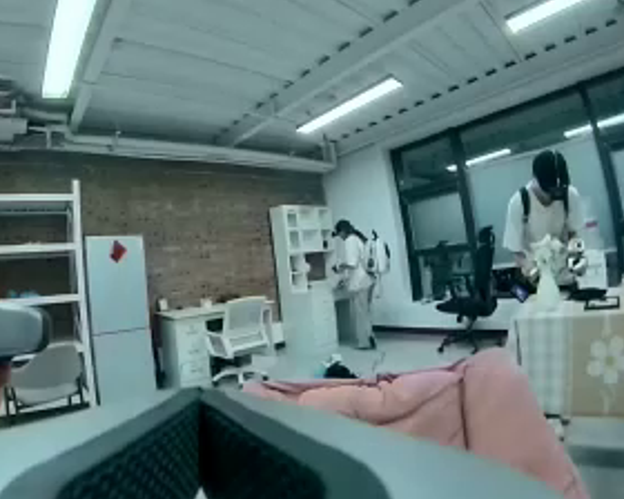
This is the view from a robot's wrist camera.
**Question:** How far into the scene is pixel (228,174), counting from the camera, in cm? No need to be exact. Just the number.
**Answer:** 401

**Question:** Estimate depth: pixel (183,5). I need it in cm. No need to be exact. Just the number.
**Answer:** 175

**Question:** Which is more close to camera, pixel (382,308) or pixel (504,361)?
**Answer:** pixel (504,361)

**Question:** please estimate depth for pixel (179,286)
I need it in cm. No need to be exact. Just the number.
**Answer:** 337

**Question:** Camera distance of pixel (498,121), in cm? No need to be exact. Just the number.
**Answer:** 392

